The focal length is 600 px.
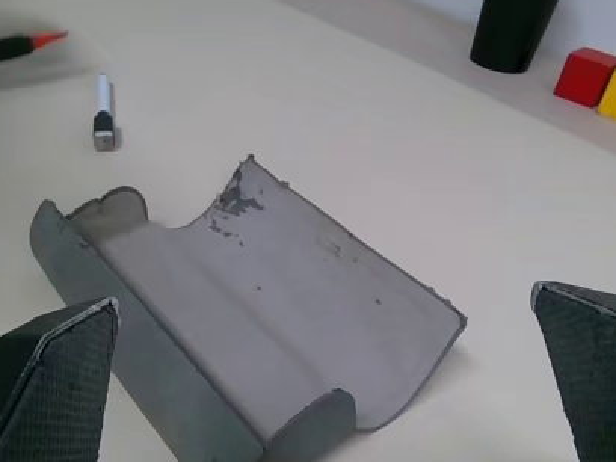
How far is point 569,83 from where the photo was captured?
1.925 feet

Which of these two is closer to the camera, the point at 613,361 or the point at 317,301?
the point at 613,361

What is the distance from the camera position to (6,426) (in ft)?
0.19

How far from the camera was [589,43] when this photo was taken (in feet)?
2.25

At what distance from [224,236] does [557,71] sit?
49.8cm

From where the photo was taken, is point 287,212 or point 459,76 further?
point 459,76

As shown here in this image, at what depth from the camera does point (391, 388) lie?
0.784 ft

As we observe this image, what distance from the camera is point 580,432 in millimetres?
86

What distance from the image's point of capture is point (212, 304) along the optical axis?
262mm

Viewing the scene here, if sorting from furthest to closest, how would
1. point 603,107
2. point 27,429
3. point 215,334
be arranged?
point 603,107 → point 215,334 → point 27,429

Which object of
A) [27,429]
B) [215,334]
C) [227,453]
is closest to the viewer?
[27,429]

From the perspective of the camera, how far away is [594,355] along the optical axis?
83mm

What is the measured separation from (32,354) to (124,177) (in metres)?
0.29

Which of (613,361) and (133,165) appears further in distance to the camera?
(133,165)

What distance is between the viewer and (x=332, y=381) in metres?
0.24

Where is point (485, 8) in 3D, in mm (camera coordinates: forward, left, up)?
(620, -175, 220)

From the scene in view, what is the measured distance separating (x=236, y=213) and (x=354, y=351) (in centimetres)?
10.0

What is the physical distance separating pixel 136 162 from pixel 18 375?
1.021 ft

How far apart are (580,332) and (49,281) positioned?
0.24 meters

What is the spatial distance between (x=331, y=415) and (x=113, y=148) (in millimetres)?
245

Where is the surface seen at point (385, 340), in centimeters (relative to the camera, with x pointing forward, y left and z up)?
(24.7, -3.2, -4.5)

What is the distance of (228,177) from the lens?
0.37 m

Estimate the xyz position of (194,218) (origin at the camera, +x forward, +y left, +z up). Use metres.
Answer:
(0.326, 0.062, 0.007)
